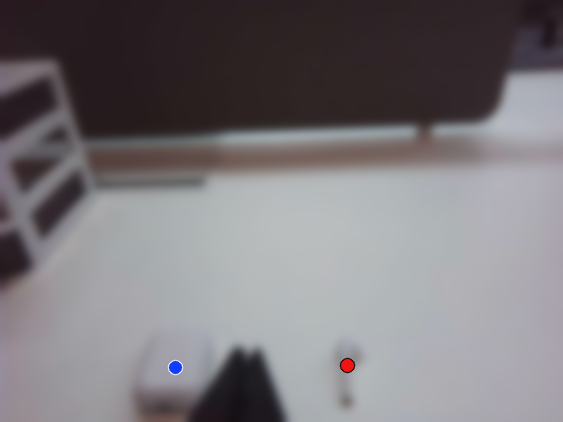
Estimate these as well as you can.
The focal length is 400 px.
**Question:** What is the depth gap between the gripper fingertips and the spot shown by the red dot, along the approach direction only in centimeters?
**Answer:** 10.9cm

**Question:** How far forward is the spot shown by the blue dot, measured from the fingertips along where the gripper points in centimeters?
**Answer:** 9.6cm

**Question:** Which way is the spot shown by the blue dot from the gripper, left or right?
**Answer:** Left

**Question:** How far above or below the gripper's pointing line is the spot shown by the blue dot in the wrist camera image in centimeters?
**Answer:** 13.0cm down

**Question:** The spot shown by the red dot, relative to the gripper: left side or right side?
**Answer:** Right

